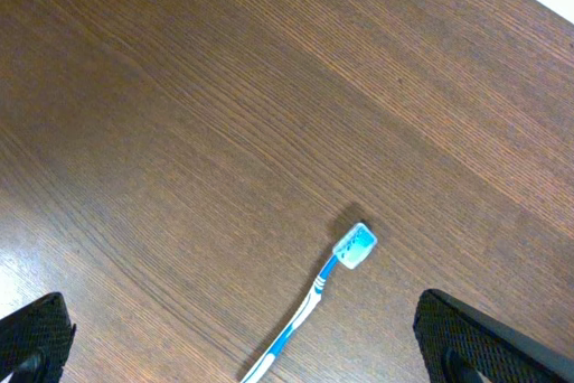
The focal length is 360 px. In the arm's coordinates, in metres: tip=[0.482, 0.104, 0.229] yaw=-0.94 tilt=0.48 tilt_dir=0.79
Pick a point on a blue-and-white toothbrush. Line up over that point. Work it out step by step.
Blue-and-white toothbrush: at (354, 246)
Spot straight below the gripper: (266, 222)
Gap right in the image ≈ 0.076 m
Gap up in the image ≈ -0.018 m
Image right, in the arm's axes = (cos(yaw), sin(yaw)) = (cos(-0.94), sin(-0.94)) = (0.590, -0.808)
Image up, in the arm's axes = (-sin(yaw), cos(yaw)) = (0.808, 0.590)
Move = gap right × image right + gap up × image up = 0.076 × (0.590, -0.808) + (-0.018) × (0.808, 0.590) = (0.030, -0.072) m
Target = tip + move = (0.482, 0.104) + (0.030, -0.072) = (0.512, 0.032) m
Distance to move = √(0.030² + (-0.072)²) = 0.078 m
Lined up to begin with (within 0.02 m)? 0.078 ≥ 0.02, so no
